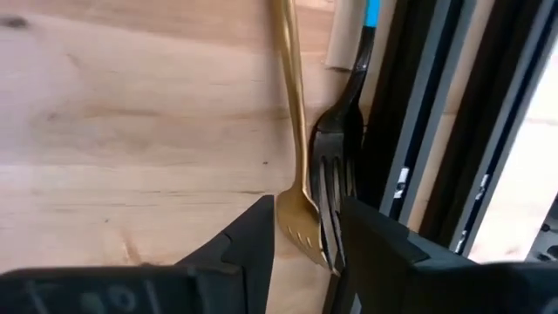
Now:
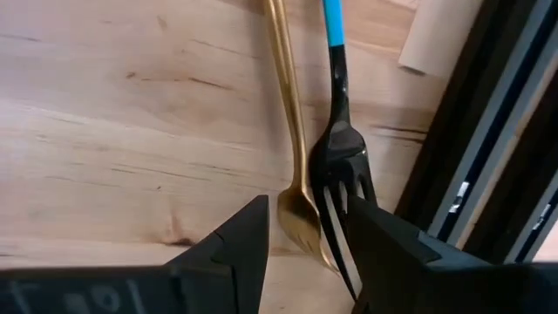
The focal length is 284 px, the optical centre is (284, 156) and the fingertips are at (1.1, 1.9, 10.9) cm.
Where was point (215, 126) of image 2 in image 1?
[153, 153]
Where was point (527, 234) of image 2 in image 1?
[472, 204]
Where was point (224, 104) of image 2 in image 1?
[157, 130]
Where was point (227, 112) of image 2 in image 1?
[163, 138]
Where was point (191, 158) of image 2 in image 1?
[136, 187]
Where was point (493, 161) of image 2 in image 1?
[427, 145]
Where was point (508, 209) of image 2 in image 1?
[453, 184]
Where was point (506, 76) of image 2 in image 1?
[424, 65]
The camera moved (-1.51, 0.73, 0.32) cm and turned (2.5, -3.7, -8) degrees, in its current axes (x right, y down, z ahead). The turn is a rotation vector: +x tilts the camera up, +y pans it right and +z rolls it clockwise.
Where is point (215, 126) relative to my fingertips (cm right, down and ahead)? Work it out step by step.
Match in image 1: (153, 153)
Lens distortion: small
With the camera's turn undone = (153, 153) rotated by (-2.5, 3.7, 8) degrees = (175, 149)
Disparity in x = 175 - 215 = -40 px
Pixels from centre = 175 - 284 = -109 px
Depth = (focal length * move right - pixels from centre * move ahead) / disparity = (284 * (-1.51) - (-109) * 0.32) / (-40) = (-428.84 - (-34.88)) / (-40) = -393.96 / (-40) = 9.8 cm
Right of the camera = (x - centre x) * depth / focal length = (215 - 284) * 9.8 / 284 = -2.4 cm
Down from the camera = (y - centre y) * depth / focal length = (126 - 156) * 9.8 / 284 = -1.0 cm
Offset = (right, down, depth) - fingertips = (-2.4, -1.0, 9.8) - (1.1, 1.9, 10.9) = (-3.5, -2.9, -1.1) cm
Is that point where the fingertips would close? no
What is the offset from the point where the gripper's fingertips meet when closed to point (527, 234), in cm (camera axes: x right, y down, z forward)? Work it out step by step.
Match in image 1: (472, 204)
Lens distortion: small
With the camera's turn undone = (472, 204) rotated by (-2.5, 3.7, 8) degrees = (492, 248)
Disparity in x = 492 - 527 = -35 px
Pixels from centre = 492 - 284 = 208 px
Depth = (focal length * move right - pixels from centre * move ahead) / disparity = (284 * (-1.51) - 208 * 0.32) / (-35) = (-428.84 - 66.56) / (-35) = -495.4 / (-35) = 14.2 cm
Right of the camera ~ 12.3 cm
Down from the camera ~ 3.9 cm
Offset = (right, down, depth) - fingertips = (12.3, 3.9, 14.2) - (1.1, 1.9, 10.9) = (11.2, 2.0, 3.3) cm
Is that point where the fingertips would close? no
